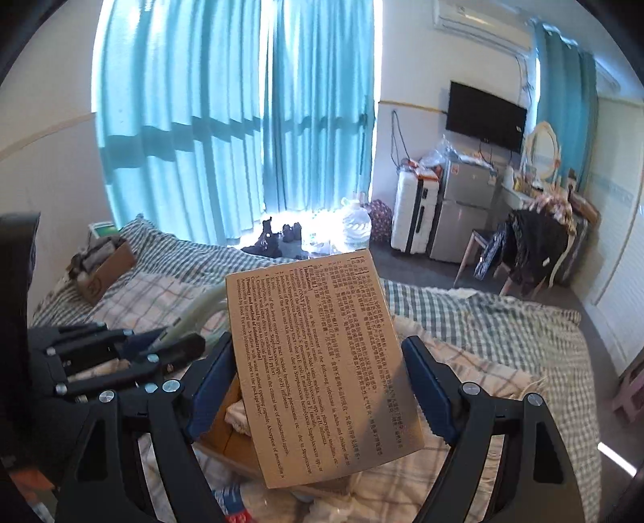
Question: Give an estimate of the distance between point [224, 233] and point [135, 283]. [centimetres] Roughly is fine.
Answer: Just about 120 centimetres.

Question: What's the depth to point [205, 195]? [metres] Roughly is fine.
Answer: Approximately 1.36 metres.

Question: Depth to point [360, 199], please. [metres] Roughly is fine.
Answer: About 2.10 metres from the camera.

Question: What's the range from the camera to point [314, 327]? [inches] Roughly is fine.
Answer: Close to 4 inches.

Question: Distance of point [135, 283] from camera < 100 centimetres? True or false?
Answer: true

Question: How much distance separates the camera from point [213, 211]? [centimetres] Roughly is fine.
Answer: Approximately 147 centimetres.

